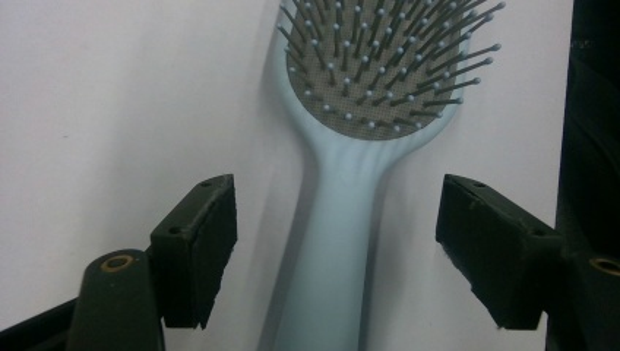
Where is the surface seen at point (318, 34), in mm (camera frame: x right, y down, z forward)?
(2, -40, 89)

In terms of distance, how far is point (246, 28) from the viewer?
136mm

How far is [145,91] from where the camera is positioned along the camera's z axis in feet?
0.43

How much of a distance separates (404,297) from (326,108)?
7.7cm

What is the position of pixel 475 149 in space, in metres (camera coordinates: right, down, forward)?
(0.068, -0.011, 0.130)

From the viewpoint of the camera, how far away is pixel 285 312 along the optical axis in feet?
0.33

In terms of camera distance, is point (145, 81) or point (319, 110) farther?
point (145, 81)

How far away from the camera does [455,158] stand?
0.13 meters

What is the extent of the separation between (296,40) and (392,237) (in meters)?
0.08

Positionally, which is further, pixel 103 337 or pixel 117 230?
pixel 117 230

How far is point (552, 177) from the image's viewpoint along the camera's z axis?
0.13 metres

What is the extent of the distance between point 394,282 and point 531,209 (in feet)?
0.21

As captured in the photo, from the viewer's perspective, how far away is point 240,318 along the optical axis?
11.9cm

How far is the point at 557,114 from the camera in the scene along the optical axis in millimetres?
132

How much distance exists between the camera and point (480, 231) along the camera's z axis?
0.254ft

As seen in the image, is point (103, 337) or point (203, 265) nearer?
point (103, 337)

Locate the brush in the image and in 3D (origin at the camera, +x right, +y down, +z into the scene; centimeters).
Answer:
(344, 190), at (1.1, 0.5, 9.8)

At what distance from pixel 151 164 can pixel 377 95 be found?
93mm
